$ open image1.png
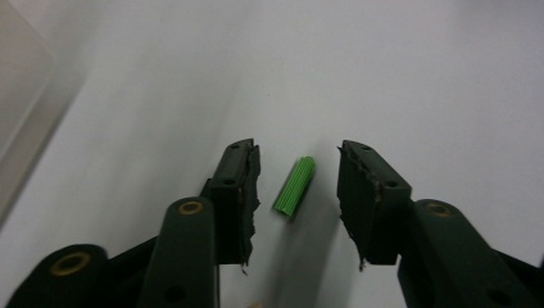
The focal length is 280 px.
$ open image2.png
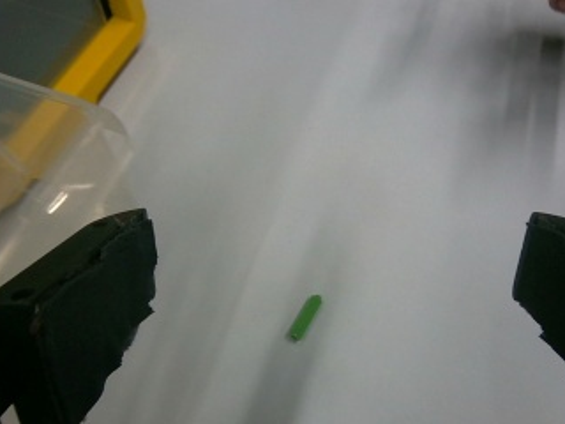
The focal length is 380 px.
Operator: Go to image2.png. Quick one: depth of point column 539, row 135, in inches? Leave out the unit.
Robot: 10.4
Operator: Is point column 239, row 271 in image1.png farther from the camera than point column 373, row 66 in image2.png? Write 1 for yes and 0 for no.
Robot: 0
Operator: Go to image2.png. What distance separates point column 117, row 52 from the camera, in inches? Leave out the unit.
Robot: 9.8
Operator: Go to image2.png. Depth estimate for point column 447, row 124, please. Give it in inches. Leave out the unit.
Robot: 10.4
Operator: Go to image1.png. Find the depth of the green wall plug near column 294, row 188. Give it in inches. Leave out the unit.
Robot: 4.4
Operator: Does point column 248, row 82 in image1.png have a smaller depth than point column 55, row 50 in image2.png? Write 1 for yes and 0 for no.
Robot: 1
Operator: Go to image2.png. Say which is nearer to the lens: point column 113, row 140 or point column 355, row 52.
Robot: point column 113, row 140
